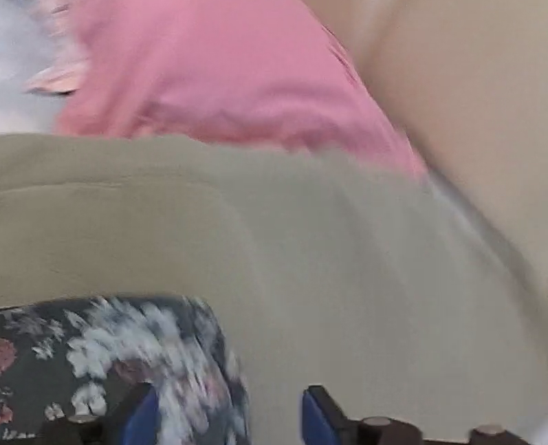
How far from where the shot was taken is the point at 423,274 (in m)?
0.376

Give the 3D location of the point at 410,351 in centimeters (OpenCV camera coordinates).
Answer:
(9.0, 8.3, 32.0)

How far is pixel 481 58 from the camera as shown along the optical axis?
2.097ft

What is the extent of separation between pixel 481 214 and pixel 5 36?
70.5 cm

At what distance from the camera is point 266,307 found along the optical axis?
0.975ft

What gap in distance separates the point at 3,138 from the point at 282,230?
0.657 feet

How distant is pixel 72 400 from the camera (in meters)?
0.190

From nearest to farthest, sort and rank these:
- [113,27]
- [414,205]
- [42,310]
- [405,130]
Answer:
[42,310], [414,205], [113,27], [405,130]

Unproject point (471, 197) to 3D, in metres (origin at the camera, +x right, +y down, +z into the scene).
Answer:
(0.273, -0.038, 0.674)

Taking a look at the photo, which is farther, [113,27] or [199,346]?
[113,27]

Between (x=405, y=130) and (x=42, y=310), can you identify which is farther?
(x=405, y=130)

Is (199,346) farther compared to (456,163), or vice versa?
(456,163)

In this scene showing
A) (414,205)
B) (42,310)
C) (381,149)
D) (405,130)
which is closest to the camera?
(42,310)

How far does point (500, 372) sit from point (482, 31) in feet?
1.590

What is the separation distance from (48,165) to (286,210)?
0.538 feet

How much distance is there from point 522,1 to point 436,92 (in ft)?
0.628

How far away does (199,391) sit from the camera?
22.0 cm

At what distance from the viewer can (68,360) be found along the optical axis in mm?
202

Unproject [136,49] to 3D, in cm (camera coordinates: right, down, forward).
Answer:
(-14.0, -18.3, 50.3)

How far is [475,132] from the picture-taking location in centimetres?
66.0

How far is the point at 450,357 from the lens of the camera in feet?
1.090

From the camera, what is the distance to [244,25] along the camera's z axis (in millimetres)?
566

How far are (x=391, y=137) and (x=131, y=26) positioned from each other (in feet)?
1.145
